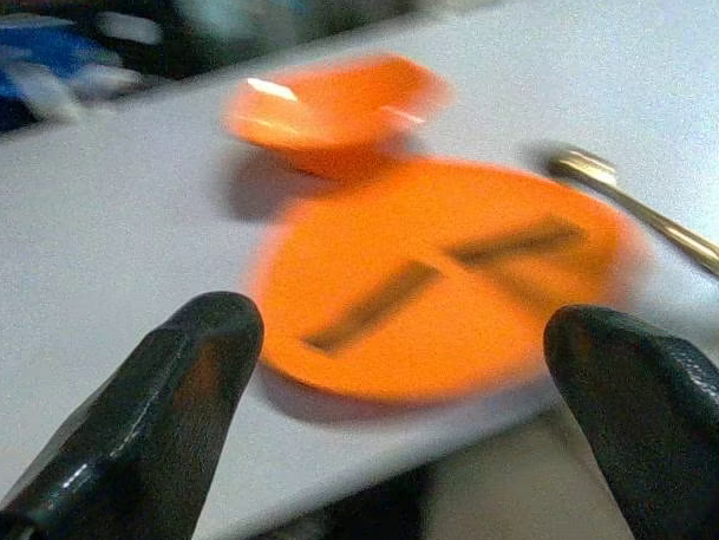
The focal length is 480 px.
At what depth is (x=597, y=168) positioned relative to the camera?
348mm

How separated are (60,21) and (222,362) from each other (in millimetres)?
1016

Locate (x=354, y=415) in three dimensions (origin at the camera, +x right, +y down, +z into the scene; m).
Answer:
(-0.002, 0.067, 0.222)

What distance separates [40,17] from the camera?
0.84 m

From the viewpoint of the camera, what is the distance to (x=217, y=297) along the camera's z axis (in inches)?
3.60

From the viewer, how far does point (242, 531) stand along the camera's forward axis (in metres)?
0.19

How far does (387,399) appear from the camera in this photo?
0.23m

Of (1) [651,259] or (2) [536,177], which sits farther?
(2) [536,177]

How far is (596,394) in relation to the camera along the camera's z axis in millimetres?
84

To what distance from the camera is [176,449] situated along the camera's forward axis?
0.07 m

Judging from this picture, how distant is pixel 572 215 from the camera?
0.980ft

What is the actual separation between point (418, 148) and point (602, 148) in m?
0.15

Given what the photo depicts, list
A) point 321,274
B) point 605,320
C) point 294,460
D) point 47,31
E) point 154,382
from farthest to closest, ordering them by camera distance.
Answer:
point 47,31, point 321,274, point 294,460, point 605,320, point 154,382

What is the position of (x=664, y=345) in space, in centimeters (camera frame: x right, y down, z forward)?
(4.6, 1.1, 7.1)

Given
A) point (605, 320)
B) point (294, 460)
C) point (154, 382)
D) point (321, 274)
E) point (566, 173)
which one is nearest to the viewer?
point (154, 382)

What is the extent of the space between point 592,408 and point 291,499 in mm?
152

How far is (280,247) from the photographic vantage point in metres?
0.32

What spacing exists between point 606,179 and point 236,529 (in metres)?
0.31

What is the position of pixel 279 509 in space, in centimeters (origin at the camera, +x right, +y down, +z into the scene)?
(-3.3, 9.9, 19.7)

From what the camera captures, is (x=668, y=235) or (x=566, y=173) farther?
(x=566, y=173)

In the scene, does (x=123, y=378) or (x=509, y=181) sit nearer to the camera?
(x=123, y=378)

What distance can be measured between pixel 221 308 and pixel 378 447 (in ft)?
0.47

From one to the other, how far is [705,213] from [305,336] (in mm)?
250
